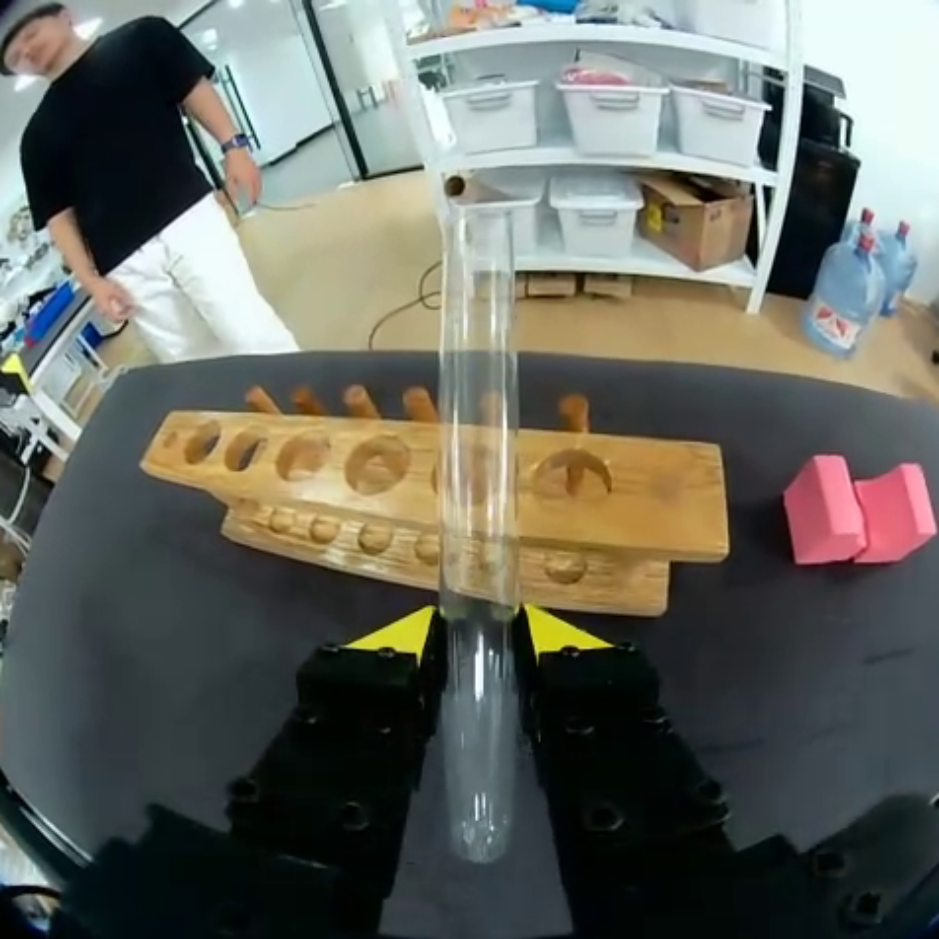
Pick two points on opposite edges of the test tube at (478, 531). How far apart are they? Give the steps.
True size ≈ 1.8 cm
Opposite edges: (440, 531), (513, 531)
Size in the image = 513 − 440 = 73 px
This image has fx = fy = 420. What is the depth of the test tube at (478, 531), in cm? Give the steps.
Distance = focal length × true size ÷ size in the image = 420 × 1.8 ÷ 73 = 10.4 cm
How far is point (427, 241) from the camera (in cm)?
190.4
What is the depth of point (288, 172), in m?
3.22
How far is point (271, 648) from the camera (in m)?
0.18
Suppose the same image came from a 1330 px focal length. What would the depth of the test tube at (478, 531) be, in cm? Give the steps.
Distance = focal length × true size ÷ size in the image = 1330 × 1.8 ÷ 73 = 32.8 cm
